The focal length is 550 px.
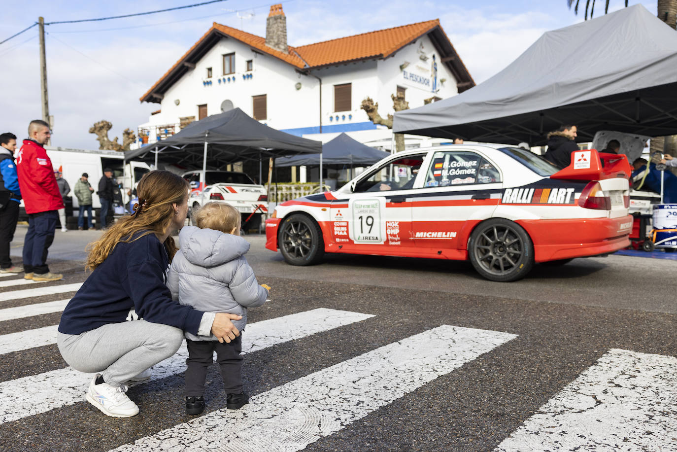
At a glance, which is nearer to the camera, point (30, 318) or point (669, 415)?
point (669, 415)

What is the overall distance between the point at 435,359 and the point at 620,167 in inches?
167

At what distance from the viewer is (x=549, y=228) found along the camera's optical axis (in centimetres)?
584

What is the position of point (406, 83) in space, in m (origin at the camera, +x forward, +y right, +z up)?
(29.77, 3.68, 7.68)

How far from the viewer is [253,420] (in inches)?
97.7

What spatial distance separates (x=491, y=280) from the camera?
20.5 feet

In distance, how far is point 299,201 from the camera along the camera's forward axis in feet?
25.4

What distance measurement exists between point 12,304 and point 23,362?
2.21m

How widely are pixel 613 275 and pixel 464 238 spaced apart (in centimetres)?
192

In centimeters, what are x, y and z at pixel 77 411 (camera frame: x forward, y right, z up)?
(262, -124, -88)

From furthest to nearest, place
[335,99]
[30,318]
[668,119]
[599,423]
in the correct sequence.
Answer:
[335,99] > [668,119] > [30,318] > [599,423]

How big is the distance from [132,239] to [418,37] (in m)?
29.4

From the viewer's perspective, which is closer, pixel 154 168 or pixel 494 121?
pixel 494 121

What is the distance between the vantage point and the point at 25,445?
7.41ft

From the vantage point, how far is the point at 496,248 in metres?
6.21

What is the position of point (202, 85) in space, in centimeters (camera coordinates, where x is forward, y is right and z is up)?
(3441, -849, 878)

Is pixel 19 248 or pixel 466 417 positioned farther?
pixel 19 248

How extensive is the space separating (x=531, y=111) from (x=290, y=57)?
23329mm

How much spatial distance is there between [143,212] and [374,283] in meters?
3.95

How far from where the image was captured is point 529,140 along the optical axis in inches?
520

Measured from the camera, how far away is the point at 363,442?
2264 millimetres

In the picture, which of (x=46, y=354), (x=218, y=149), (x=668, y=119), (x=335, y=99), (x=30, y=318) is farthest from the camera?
(x=335, y=99)

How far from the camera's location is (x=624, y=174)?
6.43 m
